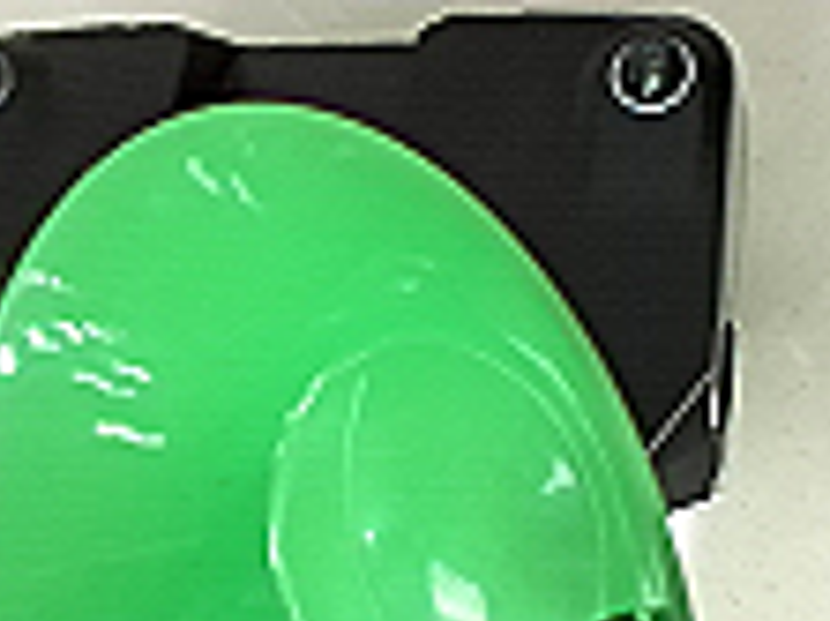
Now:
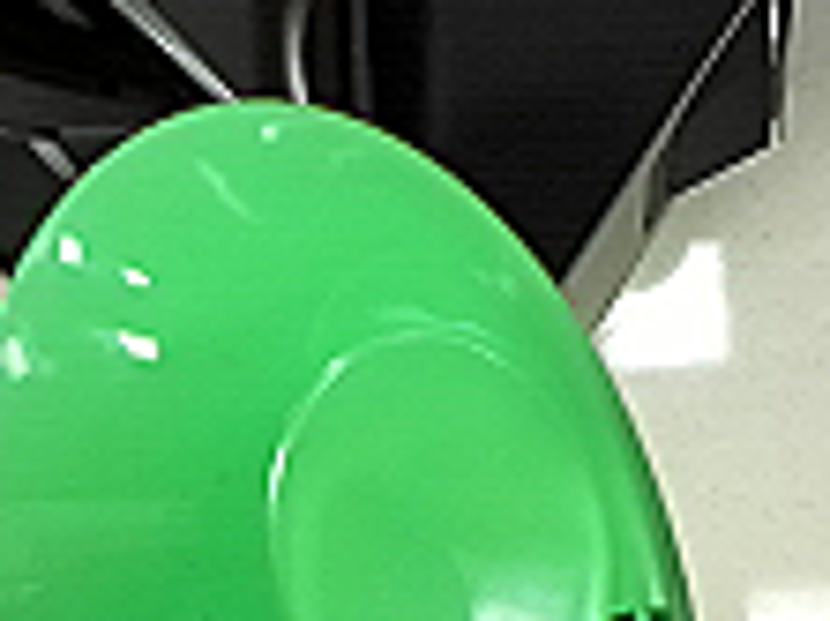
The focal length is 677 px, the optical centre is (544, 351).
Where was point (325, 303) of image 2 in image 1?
moved
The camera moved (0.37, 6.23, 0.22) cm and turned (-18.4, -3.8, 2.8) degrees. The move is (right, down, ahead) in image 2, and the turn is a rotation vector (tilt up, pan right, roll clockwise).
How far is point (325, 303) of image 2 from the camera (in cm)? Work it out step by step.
In image 1: it moved, so can't triangulate
Depth ≈ 17.2 cm
